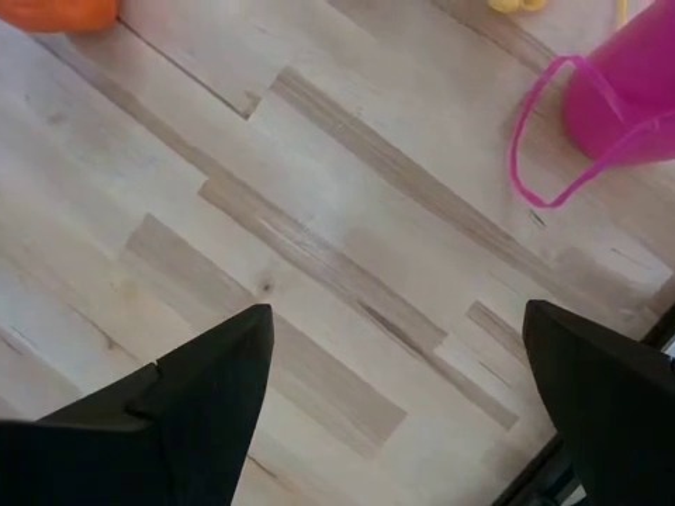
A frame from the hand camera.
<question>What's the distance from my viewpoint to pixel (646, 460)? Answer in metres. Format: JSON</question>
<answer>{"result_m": 0.066}</answer>
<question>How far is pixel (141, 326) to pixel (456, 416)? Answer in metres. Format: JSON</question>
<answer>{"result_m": 0.218}</answer>
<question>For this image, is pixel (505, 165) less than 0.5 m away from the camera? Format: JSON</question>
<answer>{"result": true}</answer>
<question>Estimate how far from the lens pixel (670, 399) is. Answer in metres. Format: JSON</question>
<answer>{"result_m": 0.060}</answer>
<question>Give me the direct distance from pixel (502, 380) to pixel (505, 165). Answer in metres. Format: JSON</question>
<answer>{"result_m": 0.135}</answer>
